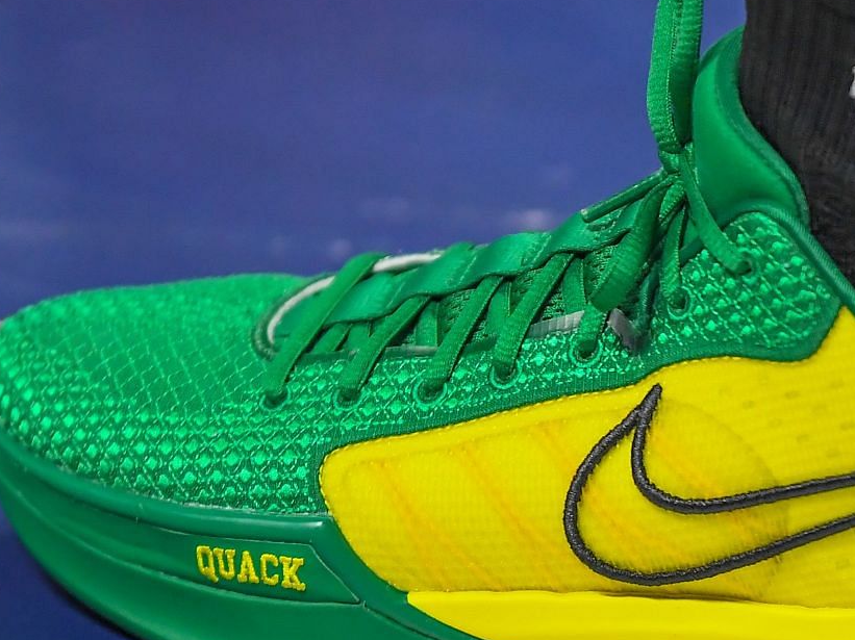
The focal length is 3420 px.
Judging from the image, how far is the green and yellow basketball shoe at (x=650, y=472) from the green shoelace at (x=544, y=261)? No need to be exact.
approx. 0.06 meters
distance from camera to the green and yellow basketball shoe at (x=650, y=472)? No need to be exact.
approx. 0.78 meters
